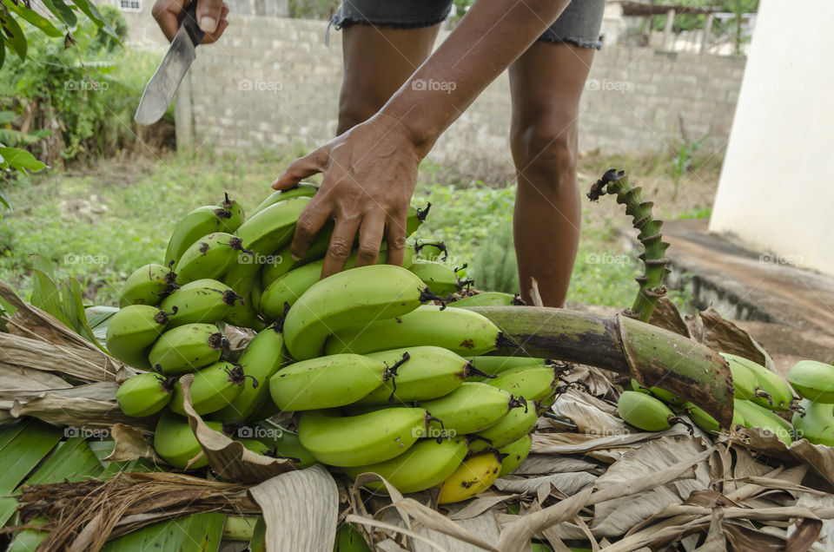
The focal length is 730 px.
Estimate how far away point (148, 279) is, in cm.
76.6
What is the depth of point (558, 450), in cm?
83.5
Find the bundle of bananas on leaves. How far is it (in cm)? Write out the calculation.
Pixel: (325, 354)
Opposite edges: (123, 295), (533, 417)
Apparent size = √((533 − 123)² + (417 − 295)²) = 428 px
Real size ≈ 43.0 cm
Depth = focal length × real size / apparent size = 730 × 43.0 / 428 = 73.3 cm
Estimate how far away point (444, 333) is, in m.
0.741
